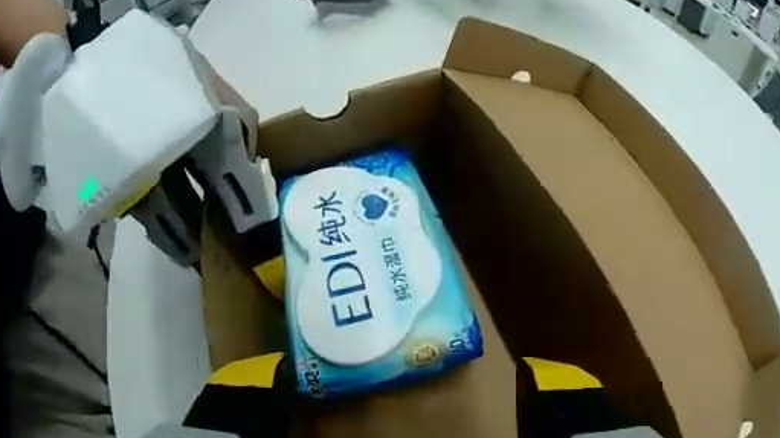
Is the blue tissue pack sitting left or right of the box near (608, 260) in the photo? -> left
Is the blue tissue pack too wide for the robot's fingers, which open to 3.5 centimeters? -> yes
